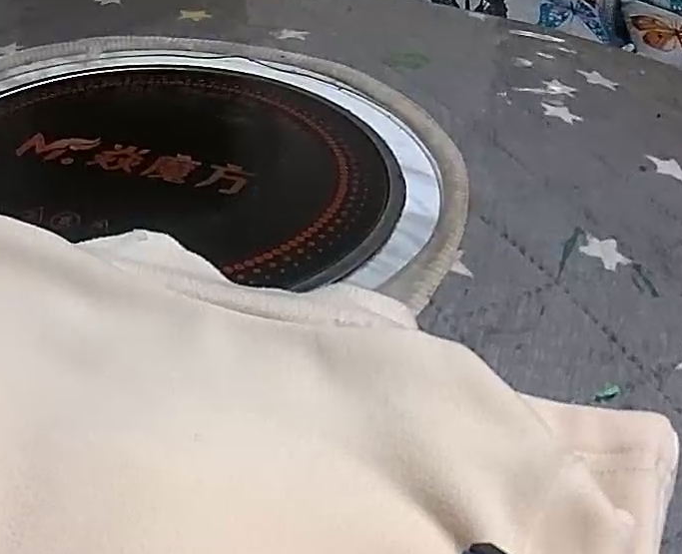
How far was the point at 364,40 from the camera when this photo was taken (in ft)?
1.56

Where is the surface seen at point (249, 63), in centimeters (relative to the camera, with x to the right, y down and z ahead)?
(-5.1, -12.8, 43.0)

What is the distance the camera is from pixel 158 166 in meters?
0.32

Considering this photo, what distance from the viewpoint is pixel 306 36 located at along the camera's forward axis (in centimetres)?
47.3

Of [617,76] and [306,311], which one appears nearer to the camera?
[306,311]

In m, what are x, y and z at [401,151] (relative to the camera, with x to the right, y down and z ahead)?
(0.030, -0.060, 0.354)

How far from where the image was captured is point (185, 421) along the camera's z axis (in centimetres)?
17.3

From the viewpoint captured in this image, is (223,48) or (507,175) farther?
(223,48)

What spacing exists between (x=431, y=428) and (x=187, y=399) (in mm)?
61

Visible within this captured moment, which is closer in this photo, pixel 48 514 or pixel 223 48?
pixel 48 514

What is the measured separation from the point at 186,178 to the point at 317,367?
15.2cm

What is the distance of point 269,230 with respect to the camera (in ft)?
0.95

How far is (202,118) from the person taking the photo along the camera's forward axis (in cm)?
36.6

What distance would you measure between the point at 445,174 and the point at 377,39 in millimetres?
184

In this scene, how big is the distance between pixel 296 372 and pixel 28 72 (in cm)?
31.1

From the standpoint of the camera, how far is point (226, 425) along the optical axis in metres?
0.17

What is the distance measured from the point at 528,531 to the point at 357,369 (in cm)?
6.1

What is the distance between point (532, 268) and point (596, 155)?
13.1 cm

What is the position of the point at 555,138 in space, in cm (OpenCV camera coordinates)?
(11.7, -7.6, 38.7)

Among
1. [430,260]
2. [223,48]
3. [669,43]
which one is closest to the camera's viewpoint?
[430,260]

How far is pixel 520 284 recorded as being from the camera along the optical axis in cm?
27.1

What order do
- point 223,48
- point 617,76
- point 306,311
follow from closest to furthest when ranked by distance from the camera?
point 306,311 → point 223,48 → point 617,76

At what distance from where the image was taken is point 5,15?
49.3 centimetres
